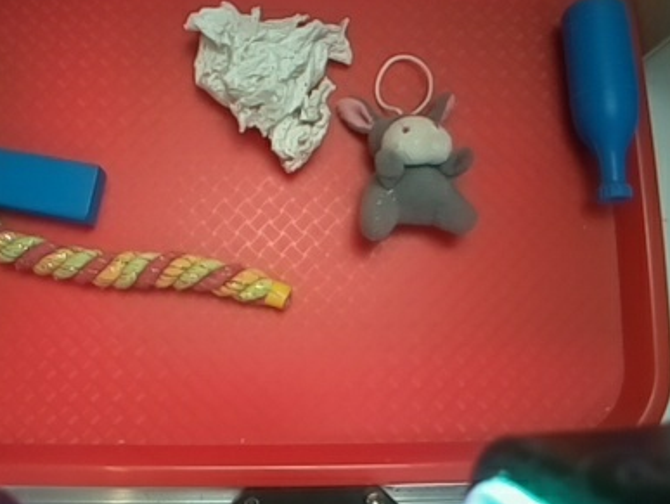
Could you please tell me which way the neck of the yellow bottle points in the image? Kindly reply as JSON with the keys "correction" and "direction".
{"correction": "The bottle is blue, not yellow.", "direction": "towards the bottom of the image"}
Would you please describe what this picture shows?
A red tray holds a crumpled piece of pale paper, a grey plush animal with a ring on top, a blue bottle-shaped object, a blue block and a twisted multicoloured rope-like item, with a dark, shiny object partly in view at the bottom right.
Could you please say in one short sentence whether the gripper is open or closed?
I'm afraid it isn't clear from this view whether the gripper is open or closed.
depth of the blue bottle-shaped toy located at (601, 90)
~30.4 centimetres
